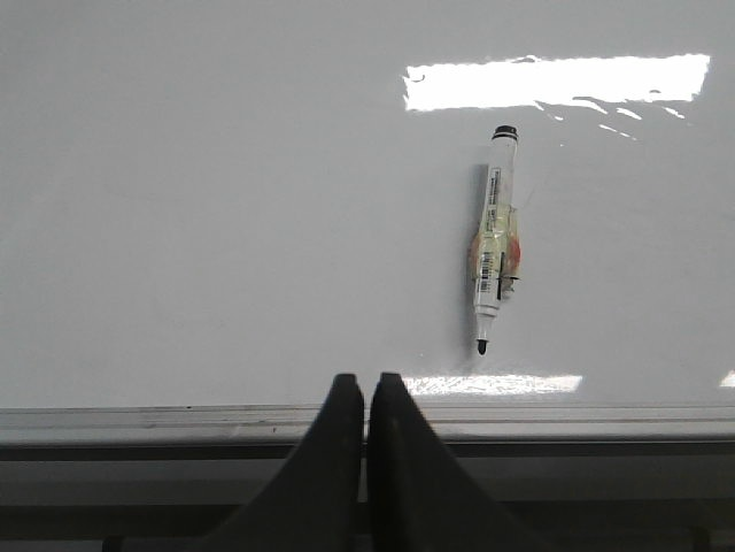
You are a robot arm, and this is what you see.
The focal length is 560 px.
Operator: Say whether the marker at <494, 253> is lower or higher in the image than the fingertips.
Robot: In the image, the marker at <494, 253> appears higher than the fingertips.
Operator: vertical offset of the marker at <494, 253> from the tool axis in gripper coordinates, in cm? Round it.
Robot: The gripper should go 4 cm down.
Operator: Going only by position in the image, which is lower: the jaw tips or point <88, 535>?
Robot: Point <88, 535> is lower in the image.
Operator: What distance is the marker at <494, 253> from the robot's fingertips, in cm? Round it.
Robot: It measures 22 cm.
